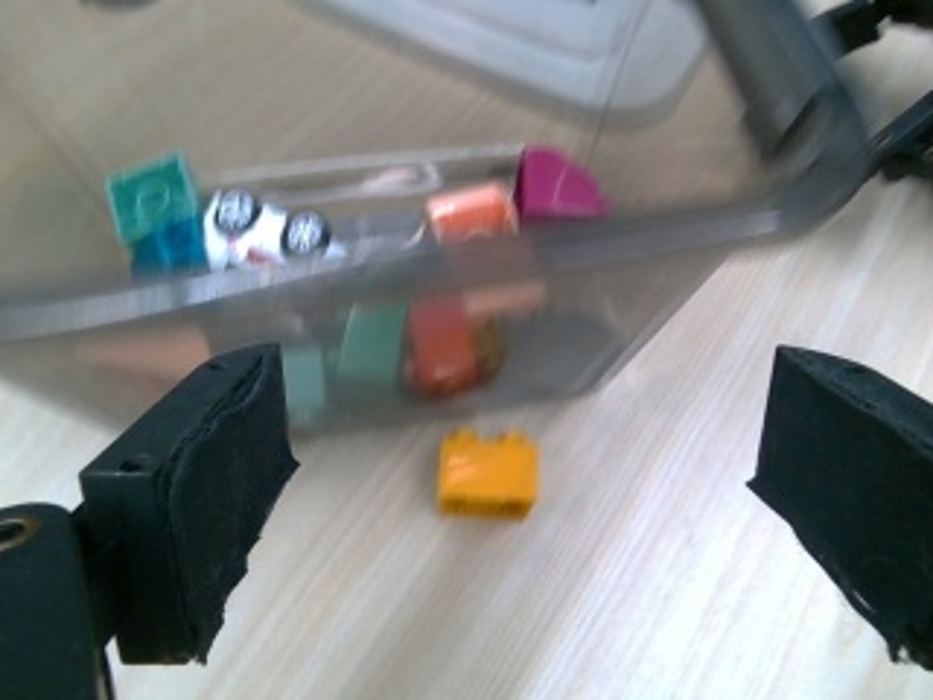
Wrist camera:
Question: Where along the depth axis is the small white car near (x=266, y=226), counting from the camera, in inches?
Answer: Approximately 8.8 in.

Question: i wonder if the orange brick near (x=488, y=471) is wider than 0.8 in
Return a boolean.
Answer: True

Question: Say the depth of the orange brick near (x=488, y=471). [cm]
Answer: Looks like 20.4 cm.

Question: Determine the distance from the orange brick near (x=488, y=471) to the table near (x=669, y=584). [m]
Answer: I'd say 0.078 m.

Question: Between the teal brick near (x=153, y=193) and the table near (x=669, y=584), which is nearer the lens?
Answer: That's the table.

